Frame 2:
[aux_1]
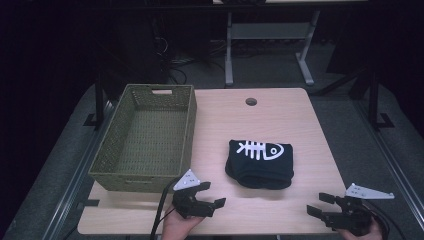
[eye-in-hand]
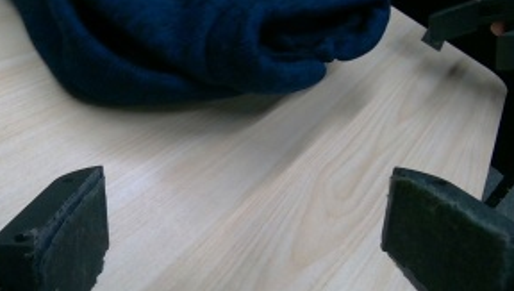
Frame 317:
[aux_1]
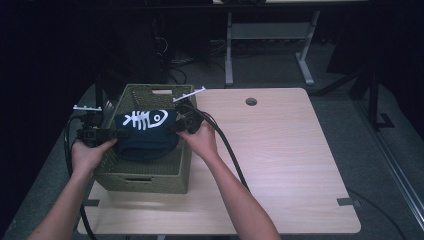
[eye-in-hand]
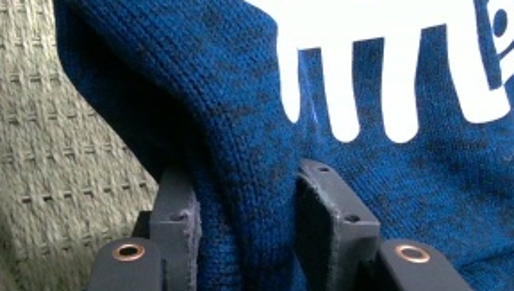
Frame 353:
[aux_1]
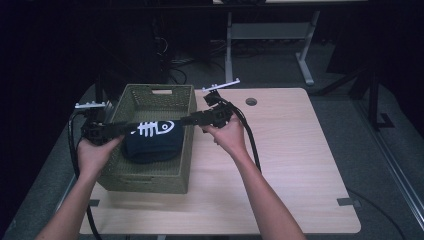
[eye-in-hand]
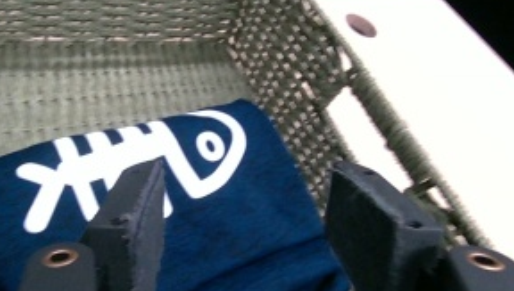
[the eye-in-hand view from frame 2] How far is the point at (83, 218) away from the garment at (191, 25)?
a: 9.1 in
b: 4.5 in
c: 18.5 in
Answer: b: 4.5 in
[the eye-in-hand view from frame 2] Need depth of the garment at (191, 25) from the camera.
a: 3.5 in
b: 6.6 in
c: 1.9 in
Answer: b: 6.6 in
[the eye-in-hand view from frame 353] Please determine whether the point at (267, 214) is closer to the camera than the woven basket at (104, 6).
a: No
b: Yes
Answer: b: Yes
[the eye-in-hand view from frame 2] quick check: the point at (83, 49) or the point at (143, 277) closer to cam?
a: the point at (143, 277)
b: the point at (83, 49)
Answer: a: the point at (143, 277)
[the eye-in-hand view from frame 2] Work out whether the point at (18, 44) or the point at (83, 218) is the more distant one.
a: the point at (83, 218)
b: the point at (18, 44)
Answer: b: the point at (18, 44)
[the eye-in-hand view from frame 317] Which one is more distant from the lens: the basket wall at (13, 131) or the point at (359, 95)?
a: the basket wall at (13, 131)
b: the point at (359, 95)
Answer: a: the basket wall at (13, 131)
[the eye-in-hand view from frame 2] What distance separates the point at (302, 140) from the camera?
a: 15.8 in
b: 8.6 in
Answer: b: 8.6 in
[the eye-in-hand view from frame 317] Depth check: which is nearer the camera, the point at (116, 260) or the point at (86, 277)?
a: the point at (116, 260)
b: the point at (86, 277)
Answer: a: the point at (116, 260)
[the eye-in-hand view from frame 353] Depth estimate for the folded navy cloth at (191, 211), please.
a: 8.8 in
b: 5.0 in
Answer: a: 8.8 in
